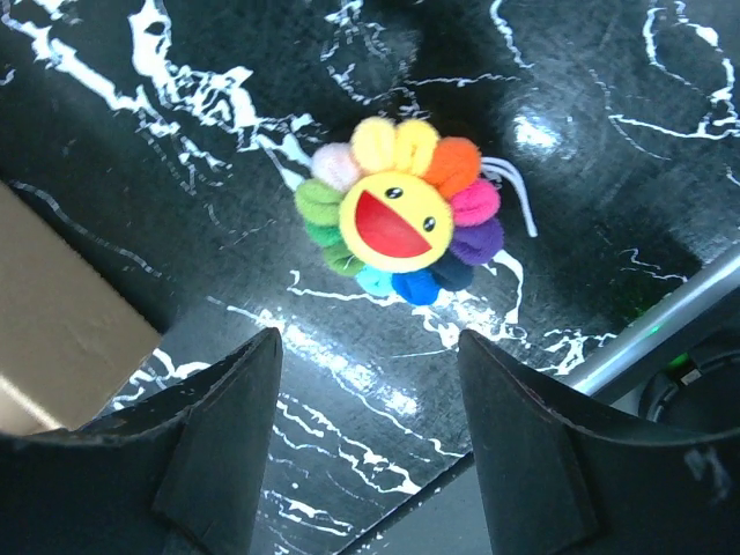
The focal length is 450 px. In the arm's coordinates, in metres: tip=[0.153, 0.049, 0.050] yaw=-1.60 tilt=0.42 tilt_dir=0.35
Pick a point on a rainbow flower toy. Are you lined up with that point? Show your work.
Rainbow flower toy: pixel (400, 214)
Going straight down, the gripper lands at: (384, 291)
Gap right in the picture ≈ 0.007 m
Gap up in the picture ≈ 0.036 m
Picture right, in the arm's axes = (cos(yaw), sin(yaw)) = (cos(-1.60), sin(-1.60)) = (-0.029, -1.000)
Picture up, in the arm's axes = (-sin(yaw), cos(yaw)) = (1.000, -0.029)
Move = gap right · picture right + gap up · picture up = 0.007 · (-0.029, -1.000) + 0.036 · (1.000, -0.029) = (0.036, -0.008) m
New position = tip + move = (0.153, 0.049) + (0.036, -0.008) = (0.189, 0.041) m
Length of the move = √(0.036² + (-0.008)²) = 0.037 m
Lined up (within 0.02 m)? 0.037 ≥ 0.02, so no
